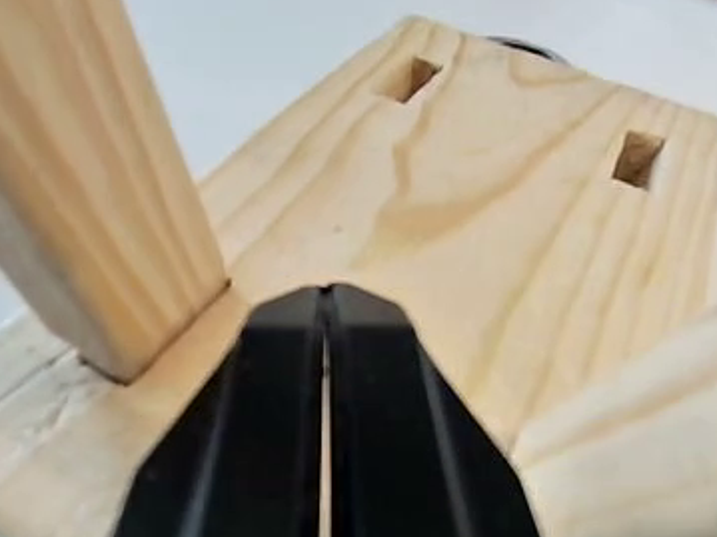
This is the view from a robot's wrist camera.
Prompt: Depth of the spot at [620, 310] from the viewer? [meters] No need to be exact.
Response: 0.16 meters

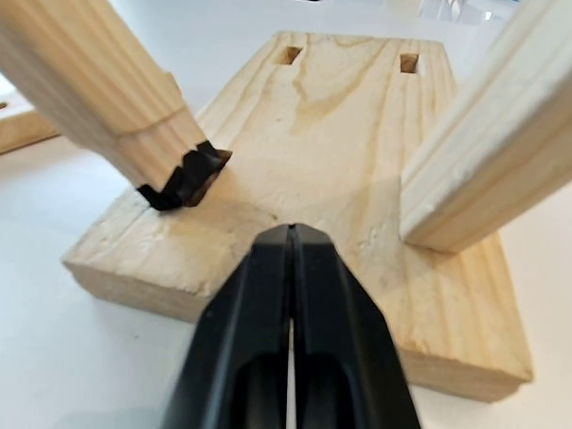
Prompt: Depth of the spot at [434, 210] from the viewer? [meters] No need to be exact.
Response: 0.09 meters

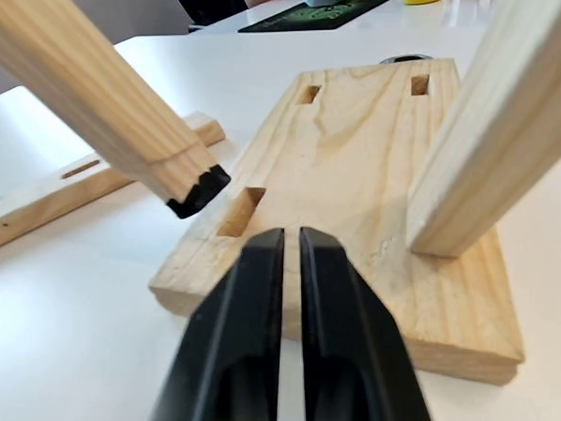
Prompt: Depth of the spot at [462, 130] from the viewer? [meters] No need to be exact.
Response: 0.08 meters

